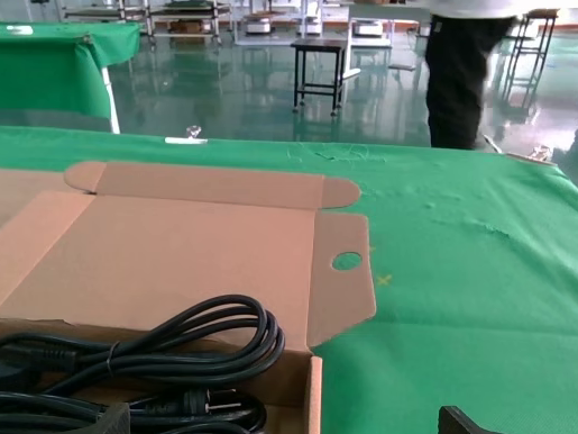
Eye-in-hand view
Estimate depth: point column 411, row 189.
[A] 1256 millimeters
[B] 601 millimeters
[B]

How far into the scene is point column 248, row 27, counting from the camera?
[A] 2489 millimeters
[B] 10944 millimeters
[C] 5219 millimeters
[C]

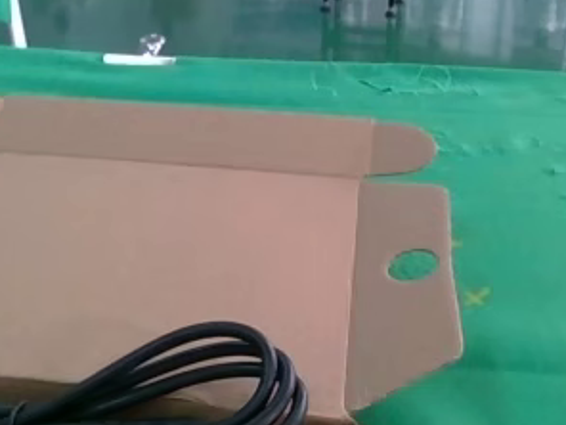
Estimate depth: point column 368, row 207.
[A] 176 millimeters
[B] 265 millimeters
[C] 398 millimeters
[C]

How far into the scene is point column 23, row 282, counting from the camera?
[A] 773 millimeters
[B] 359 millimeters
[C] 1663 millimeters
[B]

